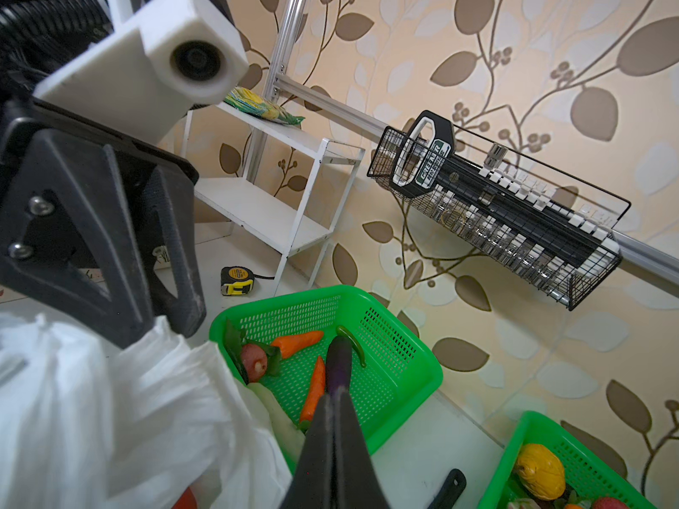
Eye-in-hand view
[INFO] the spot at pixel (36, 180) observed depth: 10.4 cm
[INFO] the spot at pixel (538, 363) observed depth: 55.8 cm
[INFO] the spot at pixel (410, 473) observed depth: 45.0 cm
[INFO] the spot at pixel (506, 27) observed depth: 52.0 cm
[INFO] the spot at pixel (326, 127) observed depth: 75.2 cm
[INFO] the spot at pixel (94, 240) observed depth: 10.4 cm
